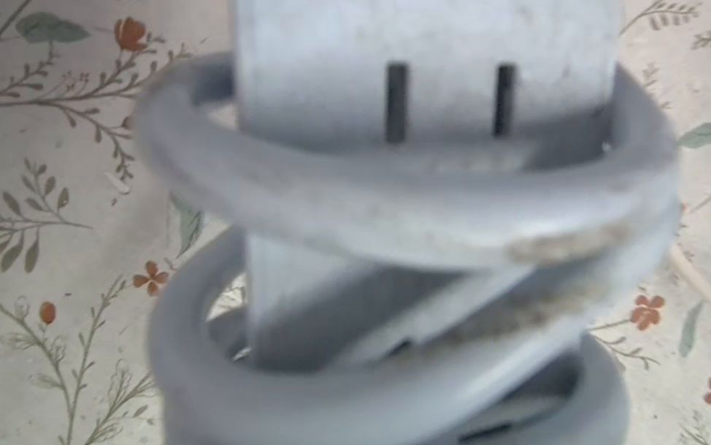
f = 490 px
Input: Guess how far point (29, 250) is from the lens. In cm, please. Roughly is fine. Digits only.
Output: 20
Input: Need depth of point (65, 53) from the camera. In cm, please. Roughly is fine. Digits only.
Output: 18
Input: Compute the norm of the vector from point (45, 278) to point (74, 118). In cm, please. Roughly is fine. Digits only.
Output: 6
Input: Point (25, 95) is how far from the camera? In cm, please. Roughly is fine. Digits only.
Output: 19
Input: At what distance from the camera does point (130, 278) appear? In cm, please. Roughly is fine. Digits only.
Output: 20
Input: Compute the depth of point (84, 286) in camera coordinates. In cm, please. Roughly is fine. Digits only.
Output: 20
